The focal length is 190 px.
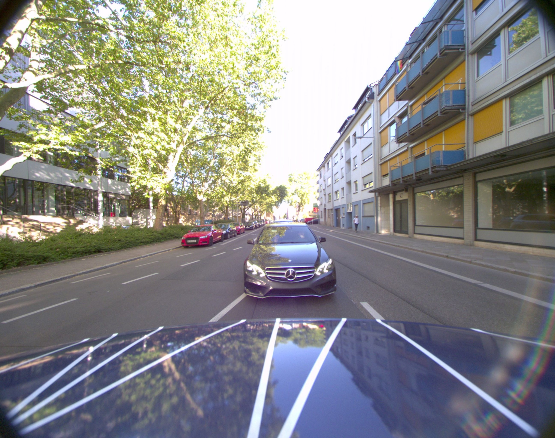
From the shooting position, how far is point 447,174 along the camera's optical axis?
30.9 feet

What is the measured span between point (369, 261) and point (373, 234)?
11.1 meters

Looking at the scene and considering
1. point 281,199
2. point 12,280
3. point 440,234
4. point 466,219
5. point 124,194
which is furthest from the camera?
point 281,199

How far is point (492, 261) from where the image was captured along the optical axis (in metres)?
6.73

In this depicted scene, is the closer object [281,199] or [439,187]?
[439,187]

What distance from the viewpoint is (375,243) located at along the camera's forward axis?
521 inches

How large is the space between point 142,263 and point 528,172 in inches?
607

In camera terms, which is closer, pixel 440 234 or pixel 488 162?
pixel 488 162

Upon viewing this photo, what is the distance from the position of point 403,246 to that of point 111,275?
1323 cm

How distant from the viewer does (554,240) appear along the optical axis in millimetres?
6272

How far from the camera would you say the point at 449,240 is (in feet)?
33.4

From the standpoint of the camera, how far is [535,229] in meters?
12.7

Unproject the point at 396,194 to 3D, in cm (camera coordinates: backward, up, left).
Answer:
(-1480, 204, -895)

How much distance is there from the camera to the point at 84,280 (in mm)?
6279

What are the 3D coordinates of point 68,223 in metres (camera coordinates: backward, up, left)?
(-15.10, -0.18, 16.25)

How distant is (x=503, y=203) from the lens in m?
12.7

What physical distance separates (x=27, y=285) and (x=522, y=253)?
1613cm

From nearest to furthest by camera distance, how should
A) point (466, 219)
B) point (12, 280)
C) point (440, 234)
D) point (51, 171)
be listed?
point (12, 280) → point (466, 219) → point (440, 234) → point (51, 171)

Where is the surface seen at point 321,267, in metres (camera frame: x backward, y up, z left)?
(-3.62, -0.85, -0.79)

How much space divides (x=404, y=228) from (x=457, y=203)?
340 cm

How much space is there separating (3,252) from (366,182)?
22867 millimetres

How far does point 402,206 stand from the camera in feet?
46.2

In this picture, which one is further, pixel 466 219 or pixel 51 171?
pixel 51 171
